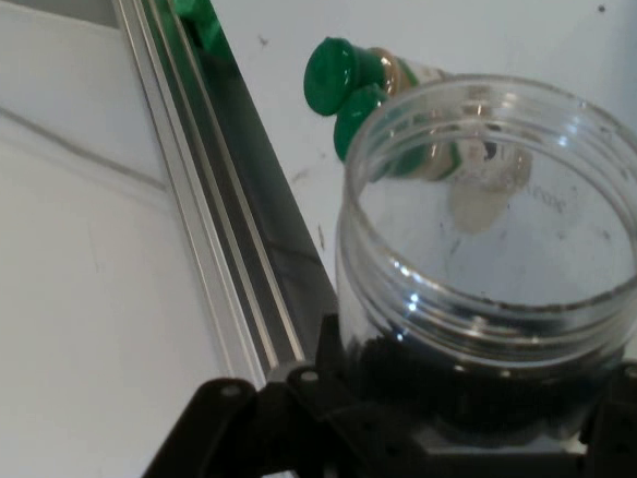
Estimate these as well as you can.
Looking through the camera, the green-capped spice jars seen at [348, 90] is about 11.8 inches away.
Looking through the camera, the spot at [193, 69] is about 29.6 inches away.
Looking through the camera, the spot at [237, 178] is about 26.1 inches away.
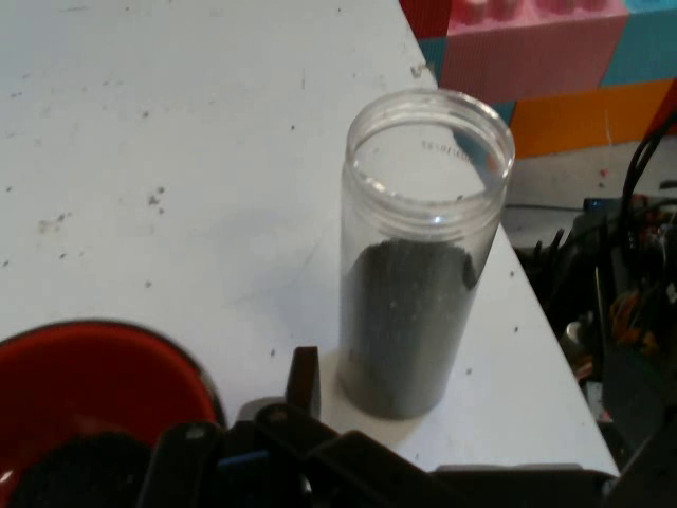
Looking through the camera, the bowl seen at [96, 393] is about 13.5 inches away.
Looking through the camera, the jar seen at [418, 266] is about 9.4 inches away.
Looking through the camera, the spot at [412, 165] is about 9.9 inches away.
